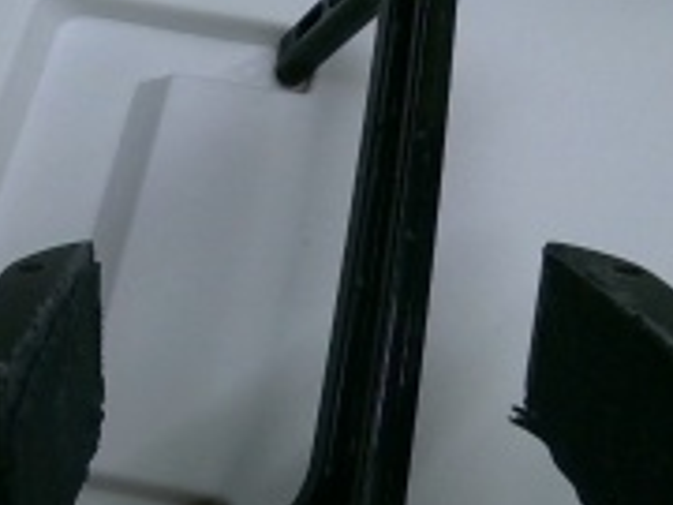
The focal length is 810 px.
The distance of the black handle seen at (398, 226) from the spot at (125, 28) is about 9.4 cm.
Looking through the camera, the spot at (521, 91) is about 17.3 cm away.
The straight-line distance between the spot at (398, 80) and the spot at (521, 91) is 6.1 cm.
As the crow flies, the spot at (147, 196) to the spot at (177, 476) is 5.2 cm.
